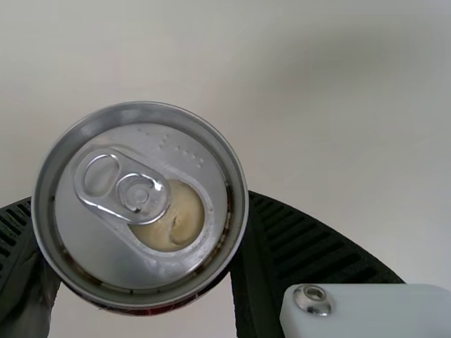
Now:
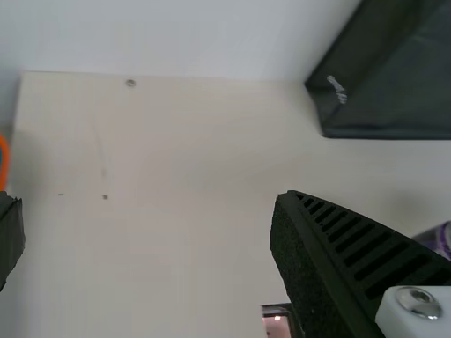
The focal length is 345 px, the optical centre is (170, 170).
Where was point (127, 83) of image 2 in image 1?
out of view
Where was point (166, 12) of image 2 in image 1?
out of view
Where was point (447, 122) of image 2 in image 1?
out of view
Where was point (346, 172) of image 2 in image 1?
[248, 22]
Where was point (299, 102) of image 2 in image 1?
out of view
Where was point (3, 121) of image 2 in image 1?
out of view
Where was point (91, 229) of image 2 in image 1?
out of view
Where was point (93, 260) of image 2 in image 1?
out of view
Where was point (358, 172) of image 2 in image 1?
[268, 20]
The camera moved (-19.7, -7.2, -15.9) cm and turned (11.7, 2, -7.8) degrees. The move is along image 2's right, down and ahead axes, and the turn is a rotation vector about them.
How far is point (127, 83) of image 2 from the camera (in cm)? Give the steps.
Match in image 1: out of view, so can't triangulate
Depth by eye ≈ 56.8 cm
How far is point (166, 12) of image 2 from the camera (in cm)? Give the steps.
Match in image 1: out of view, so can't triangulate
Depth by eye ≈ 48.5 cm
